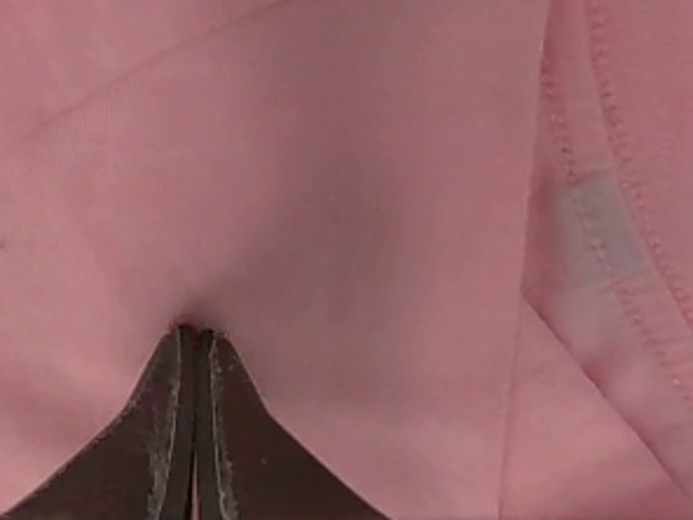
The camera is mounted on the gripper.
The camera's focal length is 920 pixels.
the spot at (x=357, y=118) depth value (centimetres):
13.4
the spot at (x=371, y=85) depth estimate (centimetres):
13.2
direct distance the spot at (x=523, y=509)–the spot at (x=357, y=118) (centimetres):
7.3
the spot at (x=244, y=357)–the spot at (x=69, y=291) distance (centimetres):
3.0
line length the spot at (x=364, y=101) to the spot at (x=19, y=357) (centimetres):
6.9
